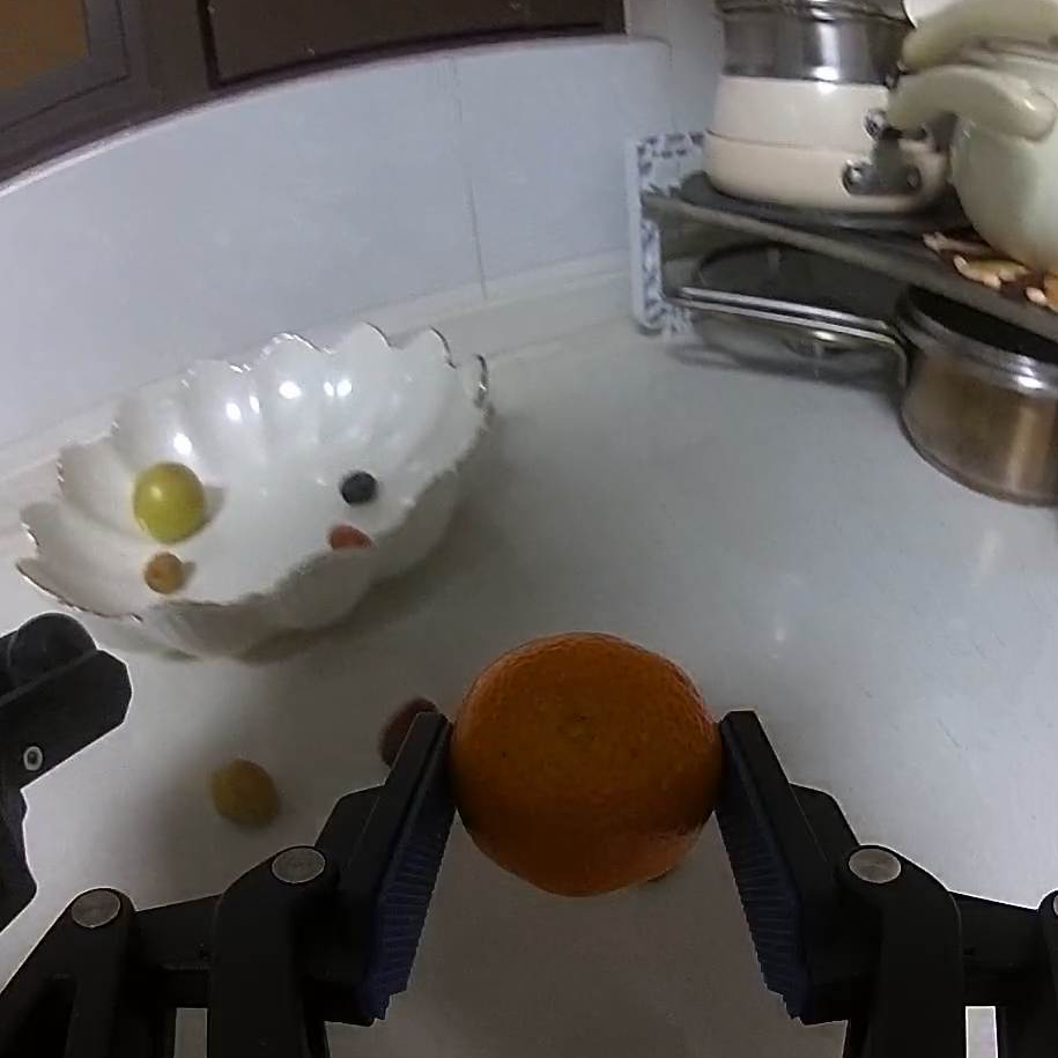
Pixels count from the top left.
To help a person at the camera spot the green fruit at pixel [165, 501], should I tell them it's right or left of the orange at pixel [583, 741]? left
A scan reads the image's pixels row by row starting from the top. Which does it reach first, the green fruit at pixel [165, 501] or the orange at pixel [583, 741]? the green fruit
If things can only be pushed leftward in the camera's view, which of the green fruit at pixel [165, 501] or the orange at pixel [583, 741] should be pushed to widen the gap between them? the green fruit
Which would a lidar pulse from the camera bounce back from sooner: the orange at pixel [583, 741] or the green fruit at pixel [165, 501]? the orange
